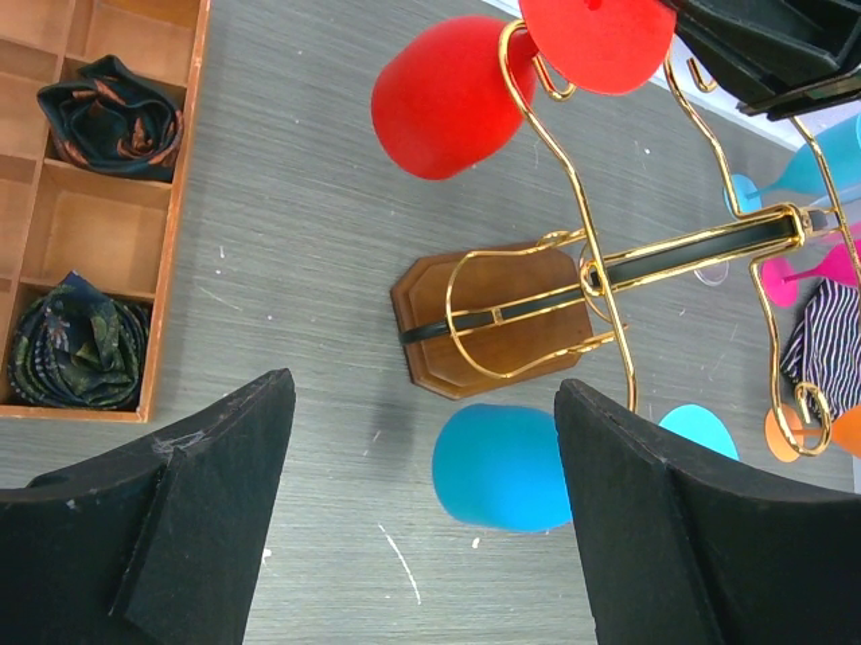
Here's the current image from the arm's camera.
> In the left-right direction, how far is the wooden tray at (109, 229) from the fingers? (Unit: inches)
9.7 inches to the left.
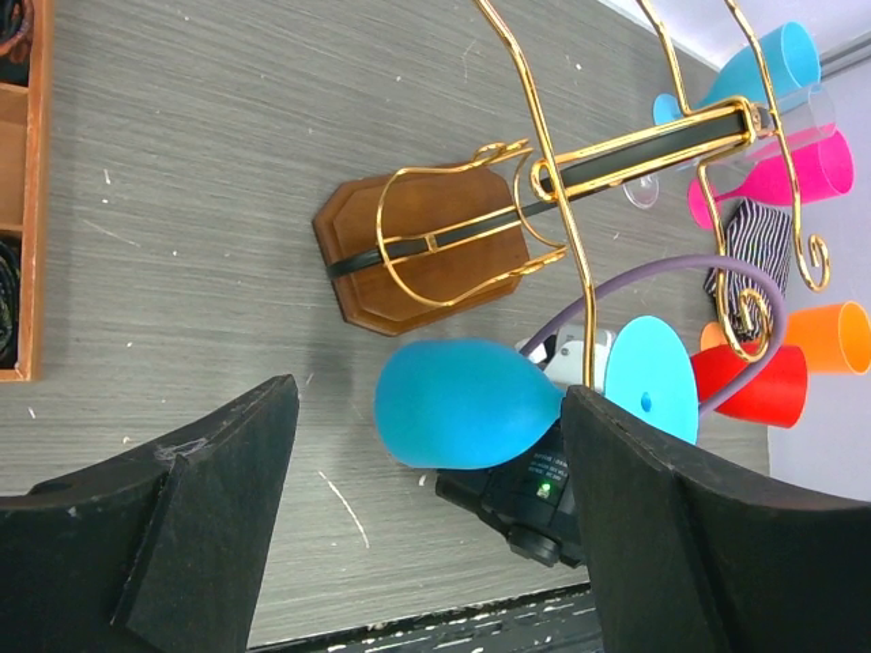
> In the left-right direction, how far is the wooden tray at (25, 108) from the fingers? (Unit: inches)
9.9 inches to the left.
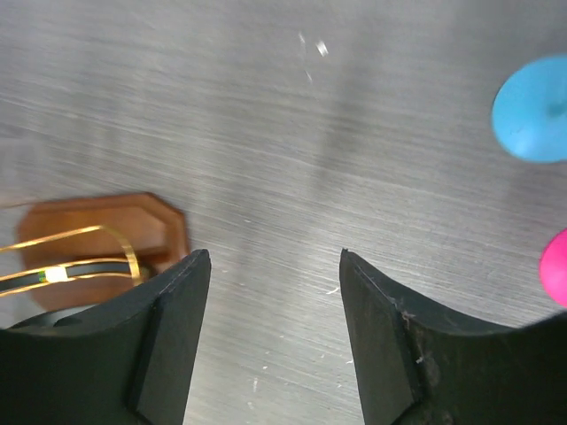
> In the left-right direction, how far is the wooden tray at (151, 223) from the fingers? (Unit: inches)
4.9 inches to the left.
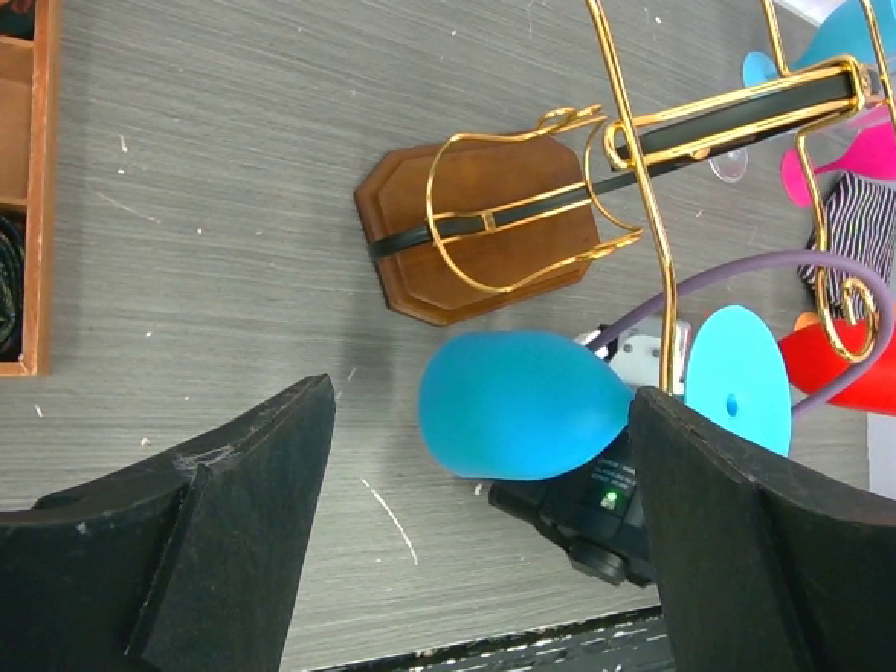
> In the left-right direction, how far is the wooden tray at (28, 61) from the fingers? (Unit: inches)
9.7 inches to the left.
